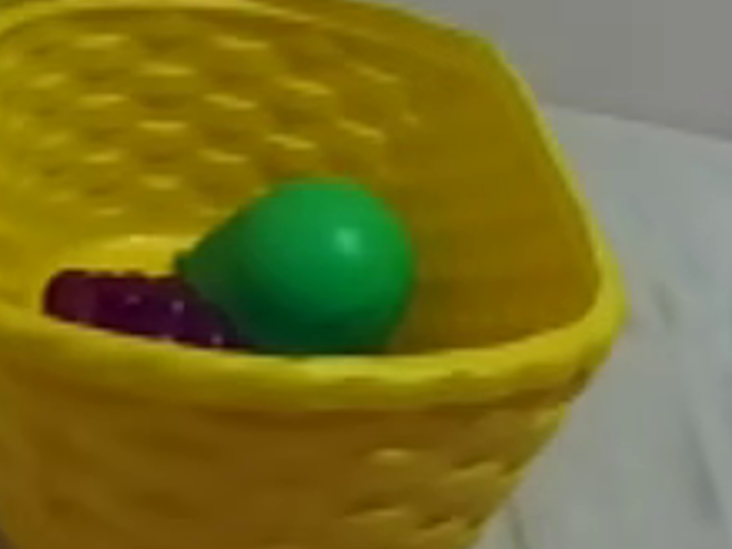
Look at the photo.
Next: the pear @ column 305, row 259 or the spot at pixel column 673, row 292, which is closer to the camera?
Closer: the pear @ column 305, row 259
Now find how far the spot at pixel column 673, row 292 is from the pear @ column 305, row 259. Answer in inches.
I'd say 7.5 in.
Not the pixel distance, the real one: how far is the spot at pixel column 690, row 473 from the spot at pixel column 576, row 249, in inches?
Close to 4.9 in.
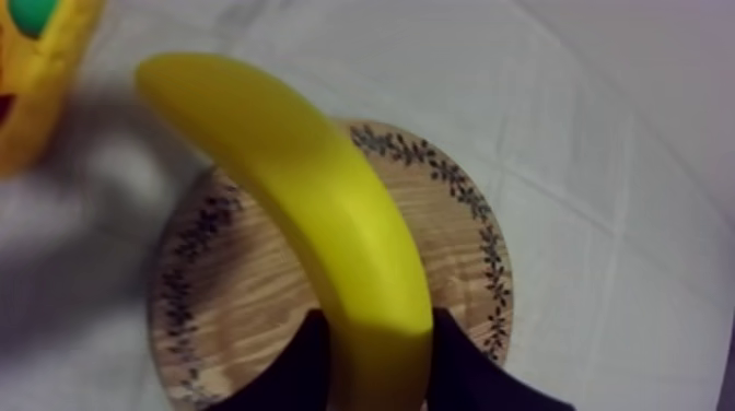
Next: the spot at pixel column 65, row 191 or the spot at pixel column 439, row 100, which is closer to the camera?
Closer: the spot at pixel column 65, row 191
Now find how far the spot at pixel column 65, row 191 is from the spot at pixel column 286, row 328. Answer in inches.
I'd say 8.1 in.
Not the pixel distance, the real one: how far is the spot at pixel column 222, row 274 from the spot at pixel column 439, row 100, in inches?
Close to 10.6 in.
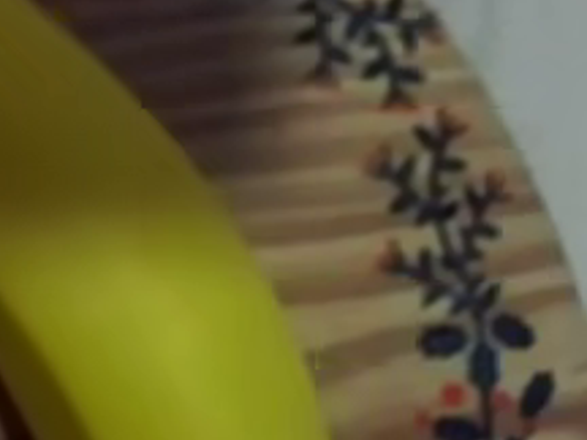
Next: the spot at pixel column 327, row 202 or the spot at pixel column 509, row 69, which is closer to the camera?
Closer: the spot at pixel column 327, row 202
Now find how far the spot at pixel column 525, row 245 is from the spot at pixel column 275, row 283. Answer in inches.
I'd say 1.7 in.
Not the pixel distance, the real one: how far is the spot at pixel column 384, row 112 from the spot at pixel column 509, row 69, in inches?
Close to 1.4 in.
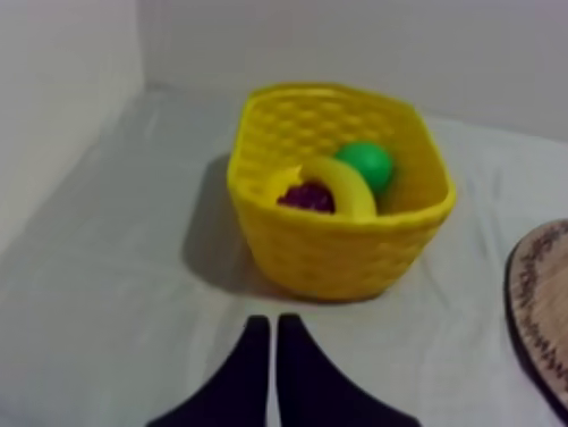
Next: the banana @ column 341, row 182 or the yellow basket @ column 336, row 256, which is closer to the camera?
Closer: the yellow basket
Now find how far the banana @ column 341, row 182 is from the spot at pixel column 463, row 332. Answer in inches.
I'd say 7.1 in.
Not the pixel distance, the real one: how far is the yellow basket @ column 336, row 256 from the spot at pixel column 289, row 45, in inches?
Close to 17.3 in.
